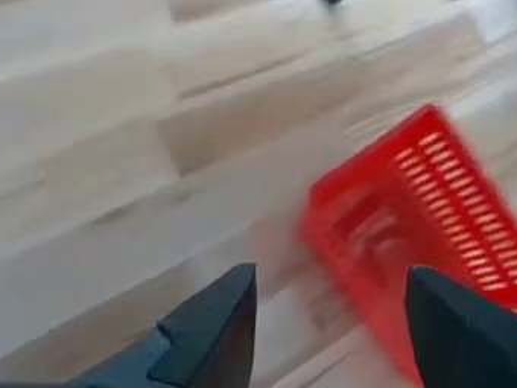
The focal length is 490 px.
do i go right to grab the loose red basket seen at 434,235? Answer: Yes.
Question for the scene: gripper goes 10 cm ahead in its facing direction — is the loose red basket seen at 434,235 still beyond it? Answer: Yes.
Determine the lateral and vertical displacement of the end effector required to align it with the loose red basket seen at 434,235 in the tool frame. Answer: Right 8.7 cm; down 8.3 cm.
